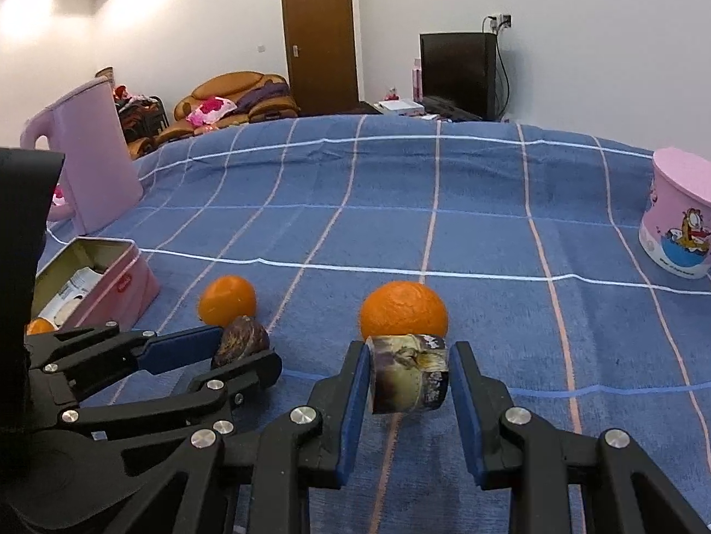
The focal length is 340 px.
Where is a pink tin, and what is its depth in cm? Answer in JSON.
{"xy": [124, 291], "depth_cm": 18.7}
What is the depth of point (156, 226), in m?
0.32
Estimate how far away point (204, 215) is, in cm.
32.7
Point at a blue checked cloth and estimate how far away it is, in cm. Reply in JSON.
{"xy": [519, 224], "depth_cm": 28.2}
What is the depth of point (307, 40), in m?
3.36
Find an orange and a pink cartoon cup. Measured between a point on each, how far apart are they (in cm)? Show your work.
Orange: at (401, 306), depth ≈ 16.5 cm
Pink cartoon cup: at (674, 216), depth ≈ 20.3 cm
Gap across the image ≈ 22.4 cm
Depth gap = 20.3 − 16.5 = 3.8 cm
Total distance = √(gap across the image² + depth gap²) = √(22.4² + 3.8²) = 22.7 cm
